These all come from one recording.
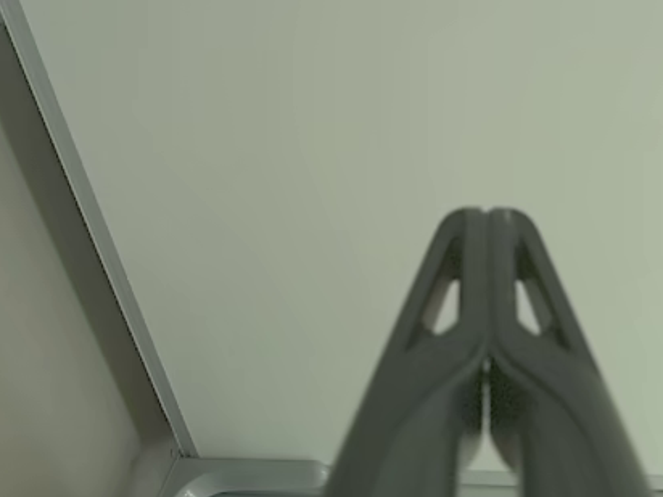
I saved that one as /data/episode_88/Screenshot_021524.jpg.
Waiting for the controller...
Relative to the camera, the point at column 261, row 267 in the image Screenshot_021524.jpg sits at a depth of 31.4 inches.
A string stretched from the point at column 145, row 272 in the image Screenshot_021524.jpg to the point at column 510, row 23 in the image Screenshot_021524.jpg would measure 18.0 inches.
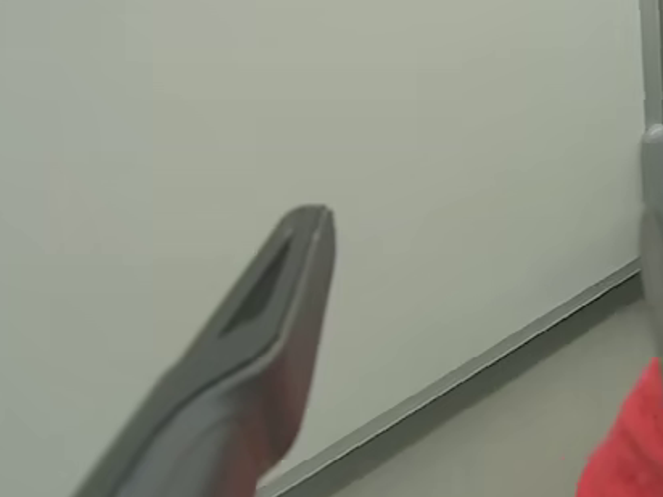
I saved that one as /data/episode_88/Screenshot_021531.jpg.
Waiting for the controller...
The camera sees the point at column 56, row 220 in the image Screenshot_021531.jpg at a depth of 22.6 inches.
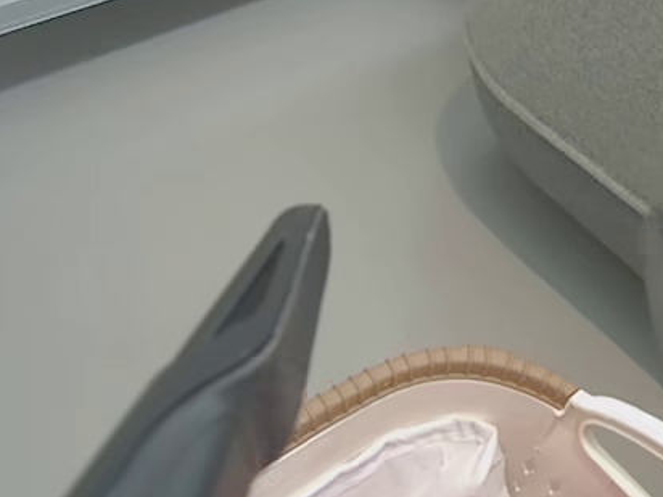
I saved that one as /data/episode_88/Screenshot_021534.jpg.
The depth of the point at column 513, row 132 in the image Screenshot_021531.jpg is 28.6 inches.
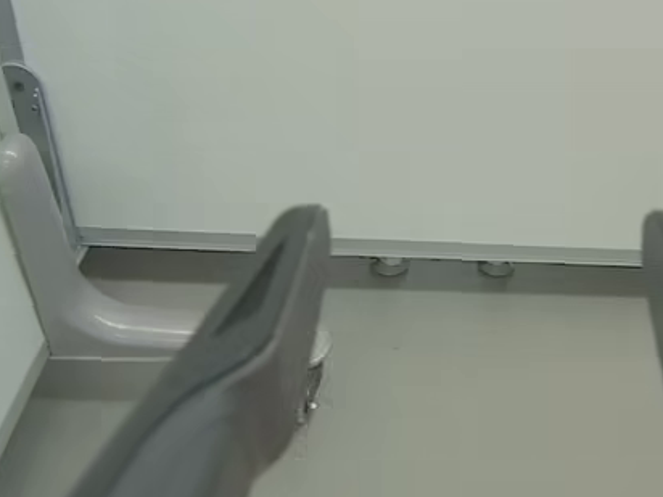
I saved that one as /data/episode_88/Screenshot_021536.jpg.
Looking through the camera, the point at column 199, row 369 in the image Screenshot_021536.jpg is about 3.3 inches away.
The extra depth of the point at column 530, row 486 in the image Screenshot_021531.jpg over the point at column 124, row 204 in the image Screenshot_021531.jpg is 6.4 inches.
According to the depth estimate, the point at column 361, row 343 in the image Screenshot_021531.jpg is 29.3 inches from the camera.
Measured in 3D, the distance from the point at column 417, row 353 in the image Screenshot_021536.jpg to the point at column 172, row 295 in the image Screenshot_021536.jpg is 9.6 inches.
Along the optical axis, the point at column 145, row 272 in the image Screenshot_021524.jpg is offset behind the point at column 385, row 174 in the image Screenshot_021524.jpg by 5.5 inches.
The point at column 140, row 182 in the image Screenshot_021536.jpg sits 28.0 inches from the camera.
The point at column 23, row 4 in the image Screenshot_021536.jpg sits 24.1 inches from the camera.
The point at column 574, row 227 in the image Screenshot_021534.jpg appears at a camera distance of 21.2 inches.
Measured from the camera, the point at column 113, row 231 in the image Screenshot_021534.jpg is 20.4 inches away.
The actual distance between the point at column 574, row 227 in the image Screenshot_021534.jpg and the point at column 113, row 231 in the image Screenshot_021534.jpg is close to 12.1 inches.
